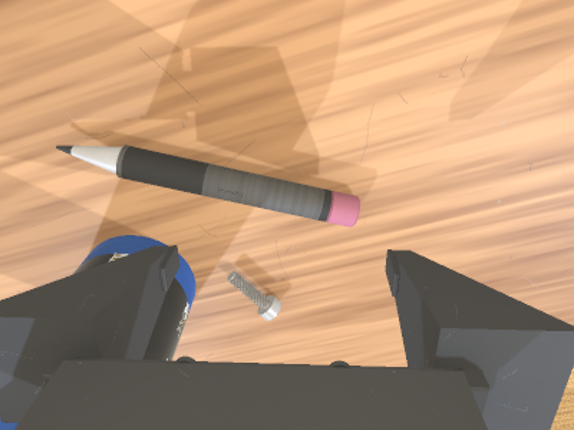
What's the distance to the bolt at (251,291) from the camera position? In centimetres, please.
It's roughly 20.1 centimetres from the lens.

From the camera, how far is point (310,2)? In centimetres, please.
Its depth is about 14.4 centimetres.

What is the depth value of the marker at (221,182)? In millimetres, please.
About 167 millimetres.

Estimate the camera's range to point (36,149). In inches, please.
Close to 7.0 inches.

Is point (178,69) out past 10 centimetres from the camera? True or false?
true

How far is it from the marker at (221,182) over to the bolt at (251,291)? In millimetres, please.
Best guess: 61 millimetres.

